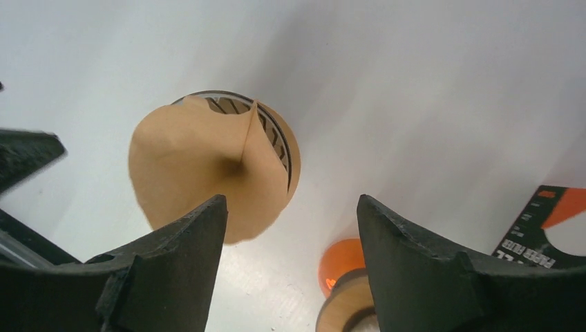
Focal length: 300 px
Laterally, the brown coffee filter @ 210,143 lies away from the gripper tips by 6 cm to the left.
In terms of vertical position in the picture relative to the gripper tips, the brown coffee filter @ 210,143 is further up.
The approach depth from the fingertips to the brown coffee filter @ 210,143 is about 8 cm.
